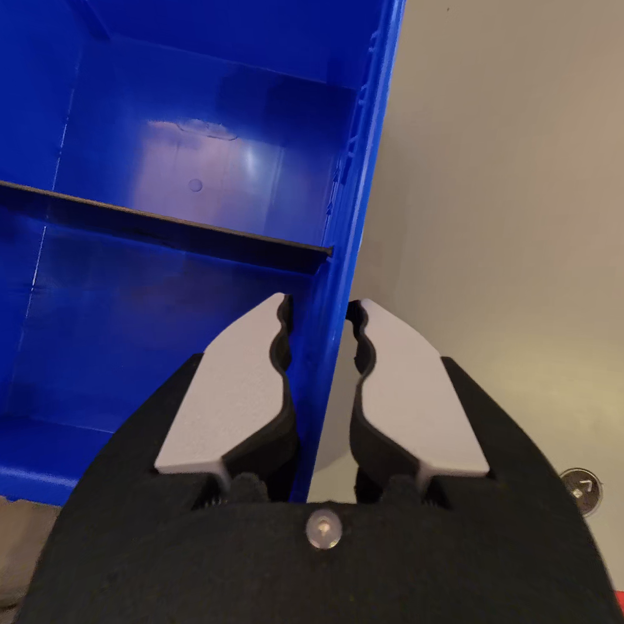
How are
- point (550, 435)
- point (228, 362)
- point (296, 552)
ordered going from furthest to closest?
point (550, 435), point (228, 362), point (296, 552)

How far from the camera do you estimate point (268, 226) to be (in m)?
0.21

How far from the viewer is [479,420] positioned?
0.07 meters

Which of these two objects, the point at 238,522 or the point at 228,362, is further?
the point at 228,362

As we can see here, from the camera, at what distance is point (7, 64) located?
0.17m

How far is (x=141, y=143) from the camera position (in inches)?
8.28

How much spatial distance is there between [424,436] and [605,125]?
0.914 ft

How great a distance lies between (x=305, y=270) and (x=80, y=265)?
0.15m

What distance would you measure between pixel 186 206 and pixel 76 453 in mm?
166

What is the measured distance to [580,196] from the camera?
205 millimetres

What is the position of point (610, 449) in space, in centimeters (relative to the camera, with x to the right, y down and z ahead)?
(20.9, 9.7, 19.7)

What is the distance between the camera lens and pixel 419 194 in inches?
8.17

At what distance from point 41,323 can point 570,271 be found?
364 mm

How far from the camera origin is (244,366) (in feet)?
0.29

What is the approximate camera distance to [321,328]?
0.12 m

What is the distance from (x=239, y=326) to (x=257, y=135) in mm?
163

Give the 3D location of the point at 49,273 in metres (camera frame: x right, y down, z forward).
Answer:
(-0.175, -0.025, 0.206)

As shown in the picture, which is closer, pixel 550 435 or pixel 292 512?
pixel 292 512

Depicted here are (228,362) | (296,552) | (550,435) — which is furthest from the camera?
(550,435)

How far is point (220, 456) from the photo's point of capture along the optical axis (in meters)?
0.06

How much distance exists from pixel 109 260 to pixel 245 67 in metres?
0.16

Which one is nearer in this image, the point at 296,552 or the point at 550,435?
the point at 296,552

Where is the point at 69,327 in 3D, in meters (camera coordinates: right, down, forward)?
(-0.162, 0.011, 0.205)
